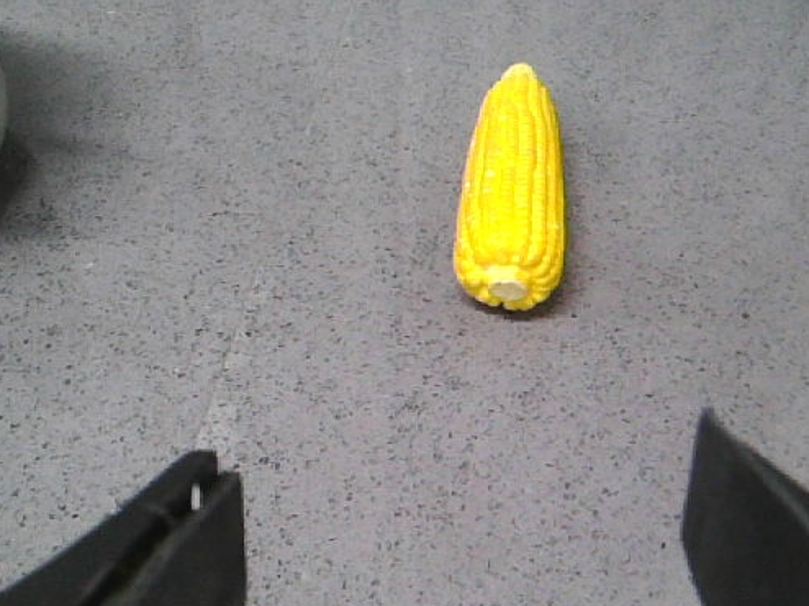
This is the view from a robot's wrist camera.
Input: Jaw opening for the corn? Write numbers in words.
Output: five centimetres
